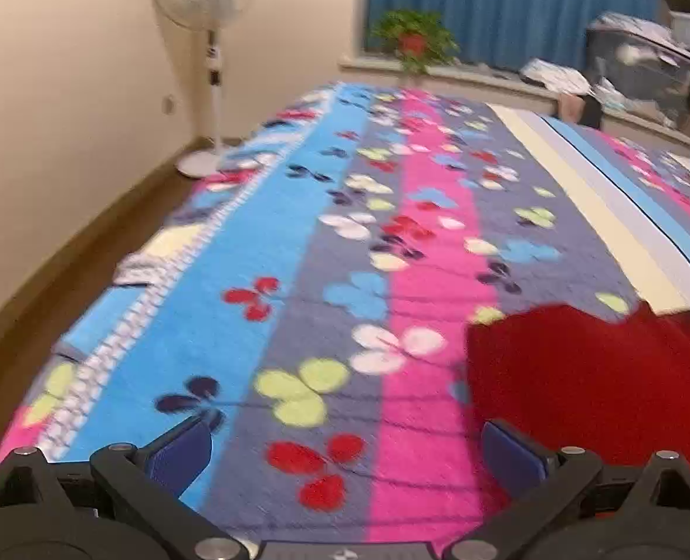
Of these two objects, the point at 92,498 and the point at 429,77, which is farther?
the point at 429,77

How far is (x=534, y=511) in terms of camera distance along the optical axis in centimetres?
6.5

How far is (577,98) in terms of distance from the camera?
1.757 metres

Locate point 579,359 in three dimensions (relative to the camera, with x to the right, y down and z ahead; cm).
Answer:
(18.6, 6.0, 30.6)

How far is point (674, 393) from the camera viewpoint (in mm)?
286

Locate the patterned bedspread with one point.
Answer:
(303,289)

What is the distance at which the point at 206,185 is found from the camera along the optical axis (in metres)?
0.628

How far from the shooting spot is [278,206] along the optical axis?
55.7 centimetres

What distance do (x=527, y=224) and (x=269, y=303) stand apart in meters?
0.400

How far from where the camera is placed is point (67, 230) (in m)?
1.263

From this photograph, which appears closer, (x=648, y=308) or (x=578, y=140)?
(x=648, y=308)

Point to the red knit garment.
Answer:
[655,400]

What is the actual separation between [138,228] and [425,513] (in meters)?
1.570

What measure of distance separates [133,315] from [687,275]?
743 mm

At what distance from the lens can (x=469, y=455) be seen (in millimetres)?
265

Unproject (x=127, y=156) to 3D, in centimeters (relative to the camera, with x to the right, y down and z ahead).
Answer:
(-86.7, -50.9, 154.5)

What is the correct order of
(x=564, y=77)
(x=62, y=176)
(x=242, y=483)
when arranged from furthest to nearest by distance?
(x=564, y=77)
(x=62, y=176)
(x=242, y=483)

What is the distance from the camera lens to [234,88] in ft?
6.277

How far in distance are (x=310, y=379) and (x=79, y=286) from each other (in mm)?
1229
